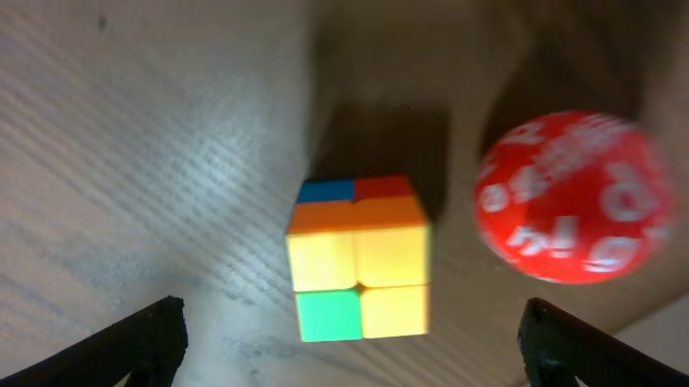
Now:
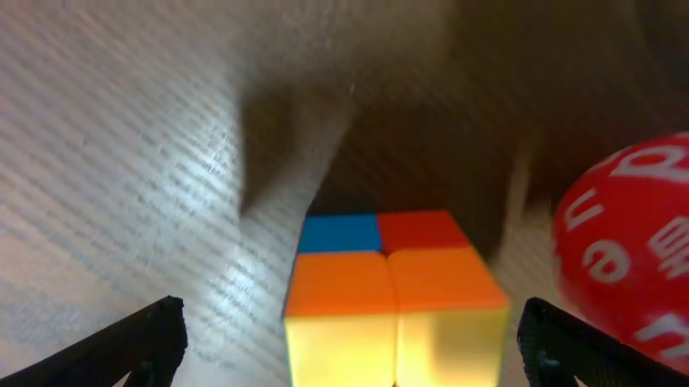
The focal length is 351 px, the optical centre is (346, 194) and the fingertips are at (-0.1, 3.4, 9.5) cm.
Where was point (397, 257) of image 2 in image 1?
[362, 202]
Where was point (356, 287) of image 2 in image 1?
[332, 218]
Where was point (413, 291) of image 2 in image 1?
[368, 220]
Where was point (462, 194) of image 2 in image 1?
[415, 164]
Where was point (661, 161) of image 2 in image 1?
[525, 132]
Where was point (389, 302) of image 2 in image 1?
[351, 225]
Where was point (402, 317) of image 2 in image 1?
[358, 233]
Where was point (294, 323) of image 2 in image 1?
[292, 238]
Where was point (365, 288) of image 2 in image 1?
[337, 219]
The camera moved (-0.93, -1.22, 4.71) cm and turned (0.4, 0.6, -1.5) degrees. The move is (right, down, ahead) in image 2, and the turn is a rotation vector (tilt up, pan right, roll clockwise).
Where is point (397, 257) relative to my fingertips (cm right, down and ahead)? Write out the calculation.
In image 1: (362, 202)
Lens distortion: small
Without the rotation = (362, 202) rotated by (-0.4, -0.6, 1.5) degrees = (358, 205)
Disparity in y = 205 - 257 = -52 px
Pixels from centre = 205 - 194 = 11 px
Depth = (focal length * move down - pixels from centre * move ahead) / disparity = (351 * (-1.22) - 11 * 4.71) / (-52) = (-428.22 - 51.81) / (-52) = -480.03 / (-52) = 9.2 cm
Right of the camera = (x - centre x) * depth / focal length = (397 - 346) * 9.2 / 351 = 1.3 cm
Down from the camera = (y - centre y) * depth / focal length = (257 - 194) * 9.2 / 351 = 1.7 cm
From the fingertips = (right, down, depth) - fingertips = (1.3, 1.7, 9.2) - (-0.1, 3.4, 9.5) = (1.4, -1.7, -0.3) cm
If I closed now, would that point be between the fingertips? maybe
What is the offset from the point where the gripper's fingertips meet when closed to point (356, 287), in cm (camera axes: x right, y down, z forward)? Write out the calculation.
In image 1: (332, 218)
Lens distortion: small
Without the rotation = (332, 218) rotated by (-0.4, -0.6, 1.5) degrees = (328, 220)
Disparity in y = 220 - 287 = -67 px
Pixels from centre = 220 - 194 = 26 px
Depth = (focal length * move down - pixels from centre * move ahead) / disparity = (351 * (-1.22) - 26 * 4.71) / (-67) = (-428.22 - 122.46) / (-67) = -550.68 / (-67) = 8.2 cm
Right of the camera = (x - centre x) * depth / focal length = (356 - 346) * 8.2 / 351 = 0.2 cm
Down from the camera = (y - centre y) * depth / focal length = (287 - 194) * 8.2 / 351 = 2.2 cm
From the fingertips = (right, down, depth) - fingertips = (0.2, 2.2, 8.2) - (-0.1, 3.4, 9.5) = (0.3, -1.2, -1.3) cm
If I closed now, would that point be between the fingertips? maybe
